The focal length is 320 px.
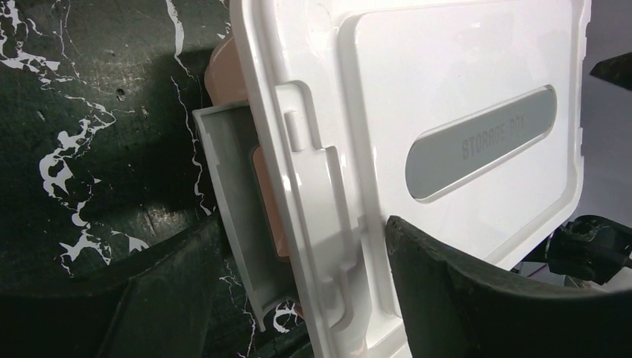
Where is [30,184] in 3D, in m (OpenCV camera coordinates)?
(-0.173, 0.002, 0.197)

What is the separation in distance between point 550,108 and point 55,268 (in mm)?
360

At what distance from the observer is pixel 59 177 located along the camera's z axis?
0.204 meters

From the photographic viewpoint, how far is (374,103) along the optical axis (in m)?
0.136

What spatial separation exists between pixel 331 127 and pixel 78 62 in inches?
7.15

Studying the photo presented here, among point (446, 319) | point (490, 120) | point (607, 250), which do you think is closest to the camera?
point (446, 319)

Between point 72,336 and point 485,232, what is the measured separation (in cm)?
20.9

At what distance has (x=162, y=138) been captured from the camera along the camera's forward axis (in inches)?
9.24

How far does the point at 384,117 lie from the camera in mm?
141

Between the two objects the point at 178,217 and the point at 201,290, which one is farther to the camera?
the point at 178,217

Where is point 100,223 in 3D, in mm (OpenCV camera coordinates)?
(-144, 28, 220)

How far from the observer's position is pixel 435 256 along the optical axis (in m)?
0.093

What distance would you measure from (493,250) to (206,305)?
0.183 metres

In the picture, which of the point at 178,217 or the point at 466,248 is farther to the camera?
the point at 178,217

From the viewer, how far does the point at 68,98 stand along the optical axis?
201mm

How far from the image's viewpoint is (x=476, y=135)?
0.598ft

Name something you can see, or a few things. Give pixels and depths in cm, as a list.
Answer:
- grey latch (231, 209): 13.3 cm

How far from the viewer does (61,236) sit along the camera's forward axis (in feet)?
0.685
